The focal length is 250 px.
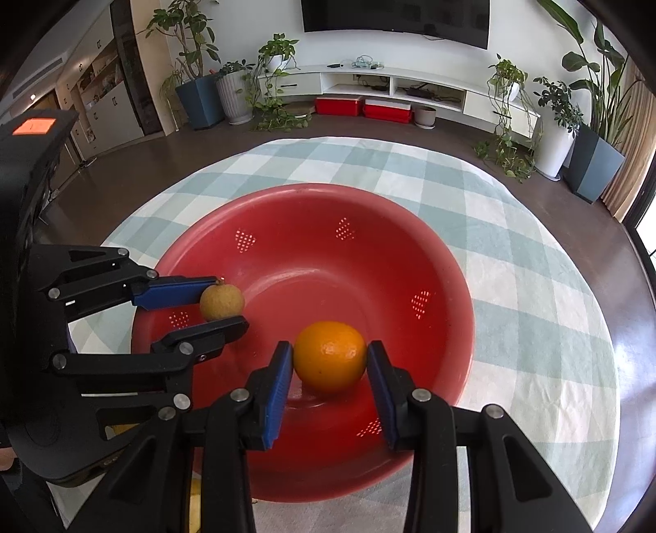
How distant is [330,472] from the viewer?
7.8 centimetres

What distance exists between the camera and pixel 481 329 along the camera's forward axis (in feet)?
0.527

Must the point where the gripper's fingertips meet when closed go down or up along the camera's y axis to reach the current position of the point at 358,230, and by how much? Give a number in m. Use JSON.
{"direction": "up", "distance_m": 0.075}

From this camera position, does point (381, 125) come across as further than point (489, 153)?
Yes

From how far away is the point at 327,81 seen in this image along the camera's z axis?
1382 mm

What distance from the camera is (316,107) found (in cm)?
160.0

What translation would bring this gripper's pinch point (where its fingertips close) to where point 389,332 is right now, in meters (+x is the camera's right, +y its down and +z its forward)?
(0.038, -0.005, 0.030)

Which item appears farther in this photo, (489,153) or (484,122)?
(484,122)

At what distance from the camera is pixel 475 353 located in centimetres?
15.1

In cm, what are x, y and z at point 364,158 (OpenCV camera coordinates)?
(4.8, -17.0, 30.5)

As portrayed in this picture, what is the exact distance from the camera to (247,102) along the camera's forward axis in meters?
1.580

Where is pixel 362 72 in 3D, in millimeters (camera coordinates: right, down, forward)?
(220, -1390, 1204)

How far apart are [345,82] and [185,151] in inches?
54.28

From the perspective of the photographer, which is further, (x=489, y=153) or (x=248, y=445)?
(x=489, y=153)

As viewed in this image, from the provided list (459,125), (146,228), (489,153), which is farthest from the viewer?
(459,125)

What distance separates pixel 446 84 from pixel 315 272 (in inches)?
66.45

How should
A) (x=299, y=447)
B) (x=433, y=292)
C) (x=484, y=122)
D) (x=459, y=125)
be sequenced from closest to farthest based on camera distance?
1. (x=299, y=447)
2. (x=433, y=292)
3. (x=484, y=122)
4. (x=459, y=125)

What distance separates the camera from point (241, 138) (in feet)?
5.011

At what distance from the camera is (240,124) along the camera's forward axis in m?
1.738

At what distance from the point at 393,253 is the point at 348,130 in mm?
1605

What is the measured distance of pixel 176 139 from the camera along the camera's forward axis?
72.40 inches

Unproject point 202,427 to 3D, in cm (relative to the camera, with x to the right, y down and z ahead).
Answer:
(-4.0, 4.6, 6.3)

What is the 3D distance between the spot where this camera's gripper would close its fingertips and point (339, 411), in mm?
37

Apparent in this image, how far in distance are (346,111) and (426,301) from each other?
1.940 meters

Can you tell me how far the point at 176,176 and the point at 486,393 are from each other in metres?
1.829

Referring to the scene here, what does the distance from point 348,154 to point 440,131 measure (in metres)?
1.619

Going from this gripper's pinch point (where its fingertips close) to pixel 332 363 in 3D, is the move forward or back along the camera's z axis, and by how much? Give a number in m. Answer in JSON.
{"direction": "back", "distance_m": 0.022}
